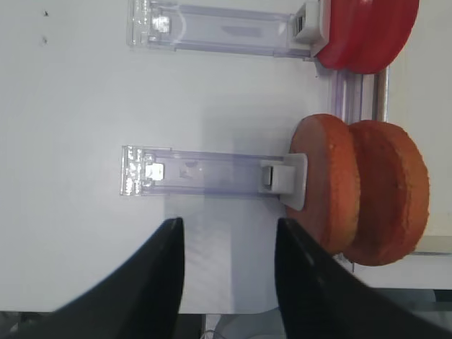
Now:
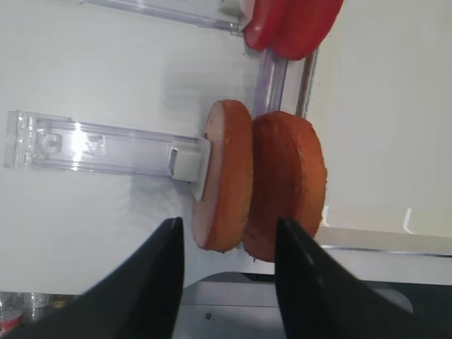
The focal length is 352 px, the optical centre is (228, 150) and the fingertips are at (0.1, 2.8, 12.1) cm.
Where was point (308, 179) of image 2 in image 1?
[411, 176]
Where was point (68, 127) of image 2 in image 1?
[170, 156]
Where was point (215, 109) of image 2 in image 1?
[305, 124]
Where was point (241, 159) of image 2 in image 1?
[346, 161]
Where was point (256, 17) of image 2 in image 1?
[332, 41]
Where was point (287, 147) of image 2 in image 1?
[382, 150]
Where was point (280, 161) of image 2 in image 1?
[376, 164]
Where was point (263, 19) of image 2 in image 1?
[342, 41]
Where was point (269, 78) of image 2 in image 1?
[343, 95]
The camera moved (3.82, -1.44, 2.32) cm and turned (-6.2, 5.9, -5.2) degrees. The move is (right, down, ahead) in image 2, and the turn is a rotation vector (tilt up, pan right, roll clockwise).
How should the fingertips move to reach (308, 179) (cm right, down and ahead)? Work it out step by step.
Same point in image 1: (411, 176)
Lens distortion: small
Corrected for the turn = (411, 176) rotated by (6.2, -5.9, 5.2) degrees = (365, 152)
Shift in x = 365 - 308 = 57 px
Pixels from centre = 365 - 228 = 137 px
Depth = (focal length * move right - pixels from centre * move ahead) / shift = (352 * 3.82 - 137 * 2.32) / 57 = (1344.64 - 317.84) / 57 = 1026.8 / 57 = 18.0 cm
Right of the camera = (x - centre x) * depth / focal length = (308 - 228) * 18.0 / 352 = 4.1 cm
Down from the camera = (y - centre y) * depth / focal length = (179 - 150) * 18.0 / 352 = 1.5 cm
Offset = (right, down, depth) - fingertips = (4.1, 1.5, 18.0) - (0.1, 2.8, 12.1) = (4.0, -1.3, 5.9) cm
Between the fingers? no
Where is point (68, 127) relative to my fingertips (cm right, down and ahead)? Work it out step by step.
Same point in image 1: (170, 156)
Lens distortion: small
Corrected for the turn = (170, 156) rotated by (6.2, -5.9, 5.2) degrees = (133, 110)
Shift in x = 133 - 68 = 65 px
Pixels from centre = 133 - 228 = -95 px
Depth = (focal length * move right - pixels from centre * move ahead) / shift = (352 * 3.82 - (-95) * 2.32) / 65 = (1344.64 - (-220.4)) / 65 = 1565.04 / 65 = 24.1 cm
Right of the camera = (x - centre x) * depth / focal length = (68 - 228) * 24.1 / 352 = -11.0 cm
Down from the camera = (y - centre y) * depth / focal length = (127 - 150) * 24.1 / 352 = -1.6 cm
Offset = (right, down, depth) - fingertips = (-11.0, -1.6, 24.1) - (0.1, 2.8, 12.1) = (-11.1, -4.4, 12.0) cm
Between the fingers? no
